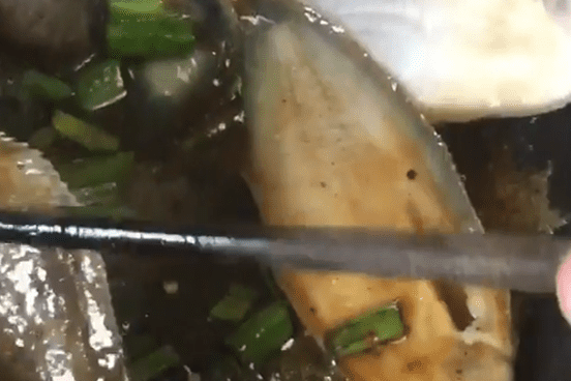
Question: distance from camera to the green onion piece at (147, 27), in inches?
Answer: 18.4

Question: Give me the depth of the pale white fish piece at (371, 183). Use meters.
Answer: 0.450

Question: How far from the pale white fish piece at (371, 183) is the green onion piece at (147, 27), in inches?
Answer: 3.0

